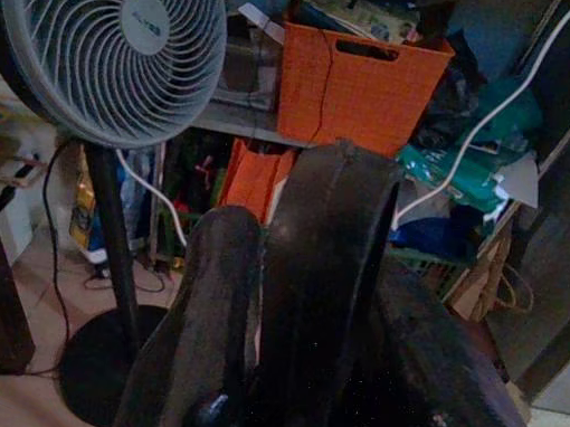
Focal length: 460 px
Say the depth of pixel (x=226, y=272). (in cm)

Depth: 7.0cm.

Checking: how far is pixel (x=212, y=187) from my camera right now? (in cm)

Somewhere near 96.7cm.

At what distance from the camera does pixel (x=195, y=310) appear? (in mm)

It's roughly 64mm from the lens.

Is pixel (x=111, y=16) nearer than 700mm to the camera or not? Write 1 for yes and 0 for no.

1

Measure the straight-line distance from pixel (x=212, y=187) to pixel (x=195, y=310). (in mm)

Roughly 917mm.

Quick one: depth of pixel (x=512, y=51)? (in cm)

It's 104.3cm away.

